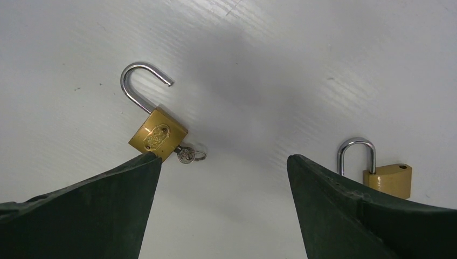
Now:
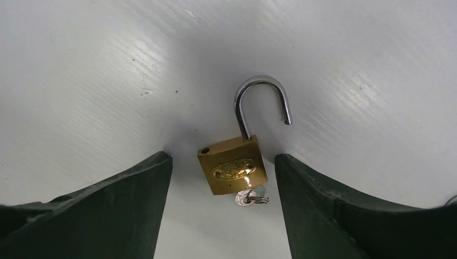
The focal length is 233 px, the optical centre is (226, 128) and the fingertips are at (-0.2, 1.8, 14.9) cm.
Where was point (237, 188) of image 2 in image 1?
[168, 150]
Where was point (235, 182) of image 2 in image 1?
[163, 147]
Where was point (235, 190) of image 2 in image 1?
[168, 152]
